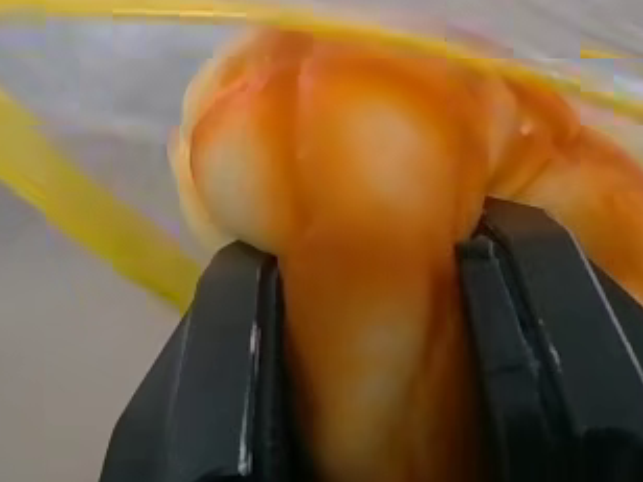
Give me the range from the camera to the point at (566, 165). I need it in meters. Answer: It's about 0.098 meters away.
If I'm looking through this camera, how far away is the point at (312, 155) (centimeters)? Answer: Estimated at 7.6 centimeters.
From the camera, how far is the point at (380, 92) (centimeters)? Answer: It's 7.7 centimeters away.
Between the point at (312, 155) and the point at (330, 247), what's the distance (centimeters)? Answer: Roughly 0.9 centimeters in a straight line.
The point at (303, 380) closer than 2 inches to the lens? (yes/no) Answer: No
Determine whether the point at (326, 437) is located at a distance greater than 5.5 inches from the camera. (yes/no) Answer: No
